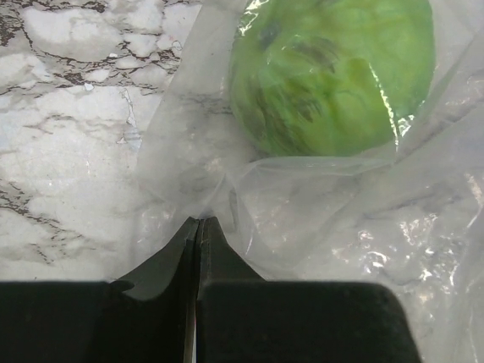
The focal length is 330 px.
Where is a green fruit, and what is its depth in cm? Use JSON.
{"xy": [332, 63], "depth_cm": 10.1}
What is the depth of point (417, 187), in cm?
17.4
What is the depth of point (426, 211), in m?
0.18
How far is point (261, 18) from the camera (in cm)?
11.3
